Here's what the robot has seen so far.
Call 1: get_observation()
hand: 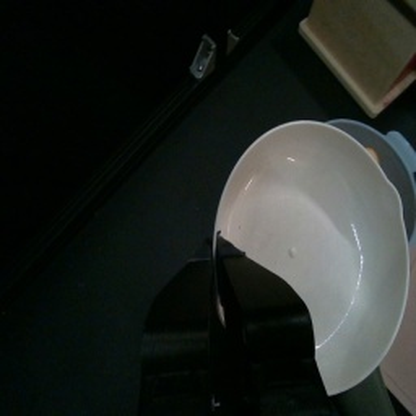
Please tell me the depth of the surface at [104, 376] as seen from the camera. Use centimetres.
22.5

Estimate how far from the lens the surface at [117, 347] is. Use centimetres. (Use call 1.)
23.1

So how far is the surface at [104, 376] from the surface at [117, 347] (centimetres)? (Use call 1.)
2.1

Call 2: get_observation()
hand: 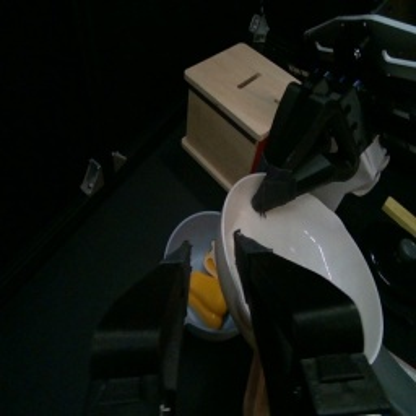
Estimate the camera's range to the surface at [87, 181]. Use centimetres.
33.8

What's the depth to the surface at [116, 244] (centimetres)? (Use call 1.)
25.7

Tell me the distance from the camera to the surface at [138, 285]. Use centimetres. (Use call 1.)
24.6

